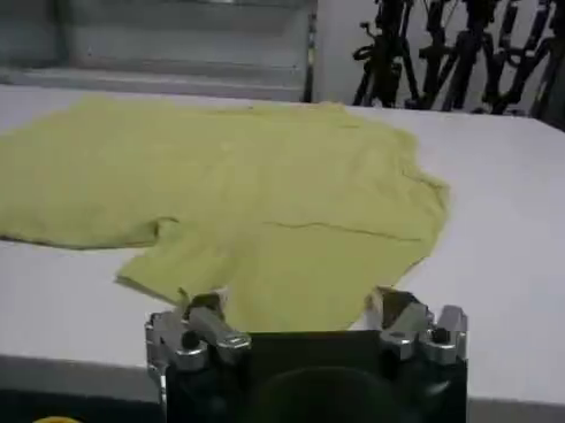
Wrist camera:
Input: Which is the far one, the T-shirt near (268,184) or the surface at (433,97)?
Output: the surface at (433,97)
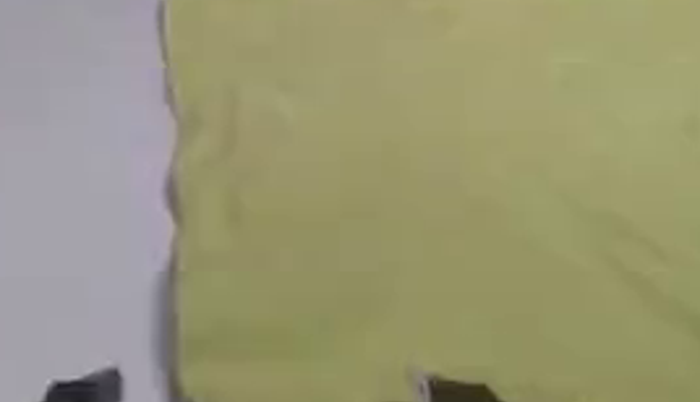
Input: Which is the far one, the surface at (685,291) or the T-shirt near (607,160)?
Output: the T-shirt near (607,160)
